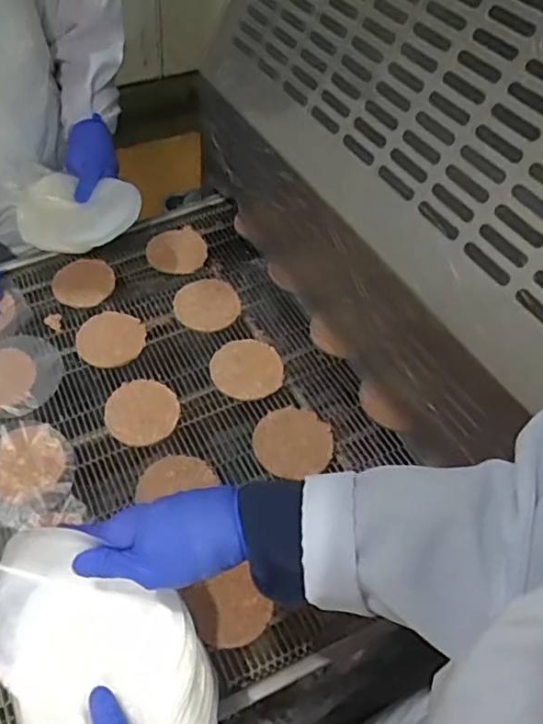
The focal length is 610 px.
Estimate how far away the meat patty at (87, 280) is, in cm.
82.7
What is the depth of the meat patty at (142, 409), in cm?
69.9
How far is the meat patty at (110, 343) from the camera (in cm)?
76.4
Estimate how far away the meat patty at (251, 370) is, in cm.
72.8
